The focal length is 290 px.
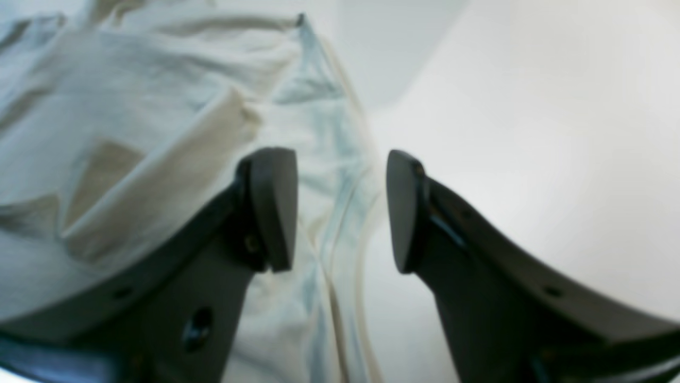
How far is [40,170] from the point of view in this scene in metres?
0.22

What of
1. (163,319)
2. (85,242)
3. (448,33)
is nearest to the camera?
(163,319)

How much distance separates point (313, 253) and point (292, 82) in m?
0.15

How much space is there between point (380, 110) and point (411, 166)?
171 mm

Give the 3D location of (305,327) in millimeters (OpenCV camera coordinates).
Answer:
(-25, 95, 203)

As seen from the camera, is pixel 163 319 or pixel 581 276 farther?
pixel 581 276

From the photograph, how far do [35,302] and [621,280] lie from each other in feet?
1.45

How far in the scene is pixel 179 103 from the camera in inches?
9.53

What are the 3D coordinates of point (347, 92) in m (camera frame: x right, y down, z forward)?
(0.005, -0.086, 0.252)

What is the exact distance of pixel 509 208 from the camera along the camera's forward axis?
23.9 centimetres

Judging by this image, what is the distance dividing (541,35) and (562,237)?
0.20m

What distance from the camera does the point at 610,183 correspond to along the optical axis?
0.827ft

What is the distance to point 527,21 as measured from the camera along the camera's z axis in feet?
0.94

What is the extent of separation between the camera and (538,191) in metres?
0.24

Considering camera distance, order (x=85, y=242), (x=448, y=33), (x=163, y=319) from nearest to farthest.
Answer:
(x=163, y=319)
(x=85, y=242)
(x=448, y=33)

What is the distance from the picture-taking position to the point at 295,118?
0.24 meters

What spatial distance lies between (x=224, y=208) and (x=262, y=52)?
0.715 feet

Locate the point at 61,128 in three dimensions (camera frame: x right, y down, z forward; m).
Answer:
(-0.224, -0.050, 0.230)

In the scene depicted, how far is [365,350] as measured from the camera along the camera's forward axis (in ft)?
0.68

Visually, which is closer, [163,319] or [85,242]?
[163,319]

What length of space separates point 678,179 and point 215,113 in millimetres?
415

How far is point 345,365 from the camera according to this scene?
20.5 centimetres
